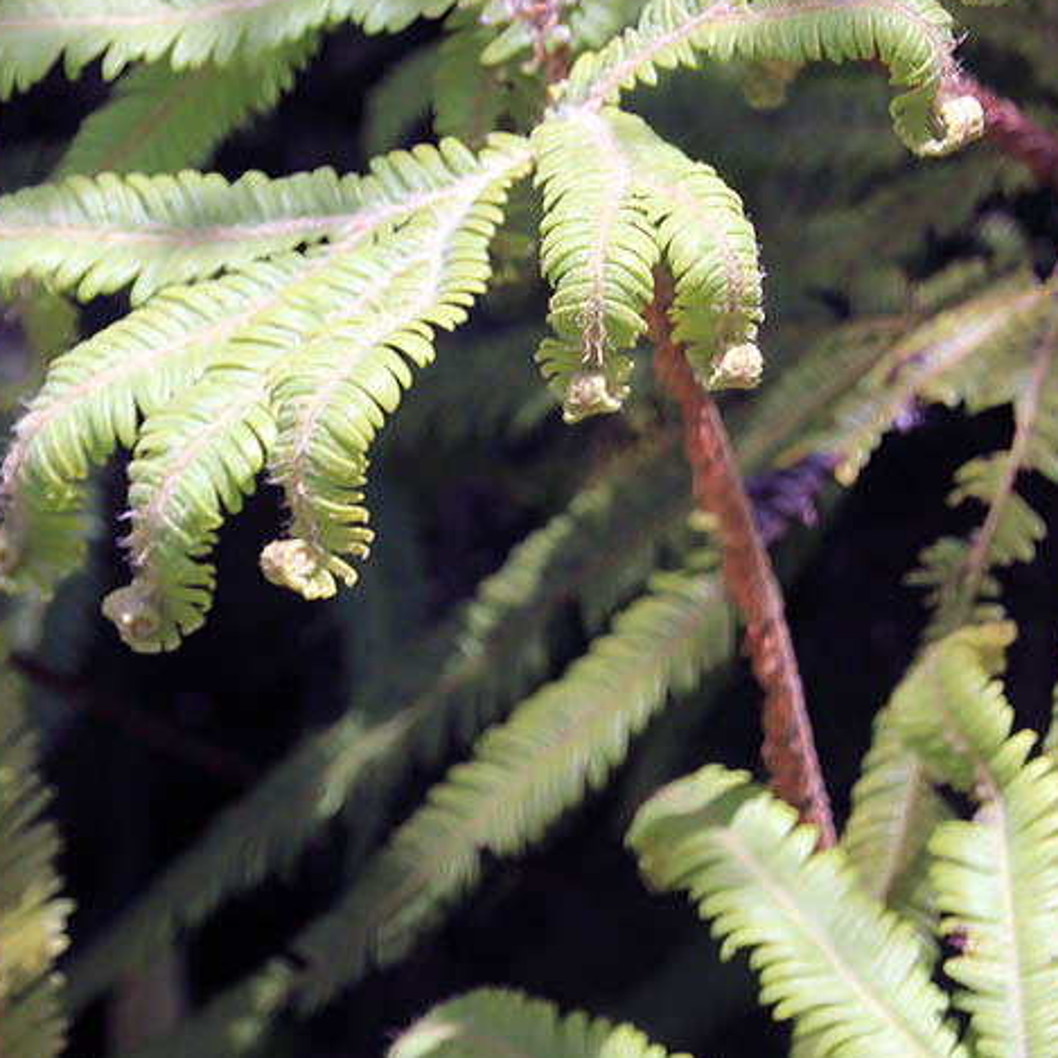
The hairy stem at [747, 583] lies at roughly 0.683m from the camera.
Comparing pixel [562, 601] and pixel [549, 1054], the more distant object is pixel [562, 601].
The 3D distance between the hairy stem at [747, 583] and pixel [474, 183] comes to 0.131m.
